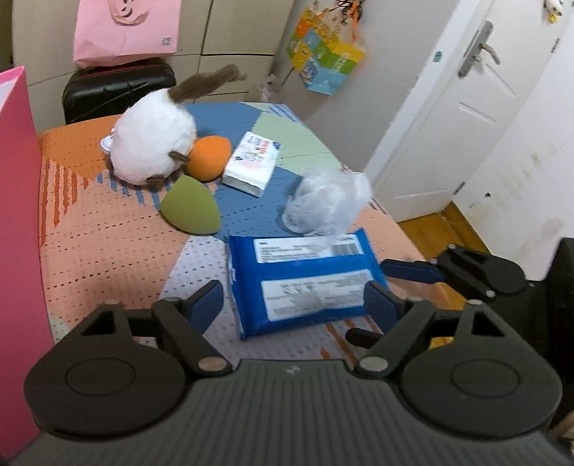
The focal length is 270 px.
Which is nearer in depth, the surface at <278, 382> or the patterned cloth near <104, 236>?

the surface at <278, 382>

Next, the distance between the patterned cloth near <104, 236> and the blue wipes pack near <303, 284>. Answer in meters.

0.161 m

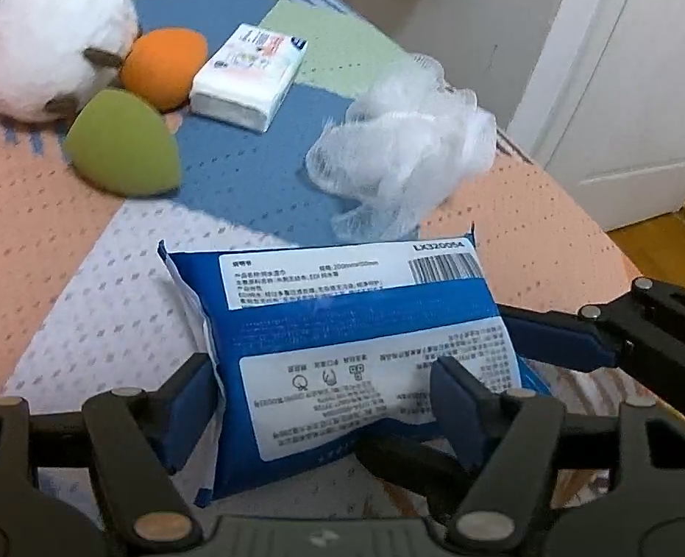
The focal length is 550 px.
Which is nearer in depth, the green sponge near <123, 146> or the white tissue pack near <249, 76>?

the green sponge

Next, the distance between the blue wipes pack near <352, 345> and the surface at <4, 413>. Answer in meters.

0.098 m

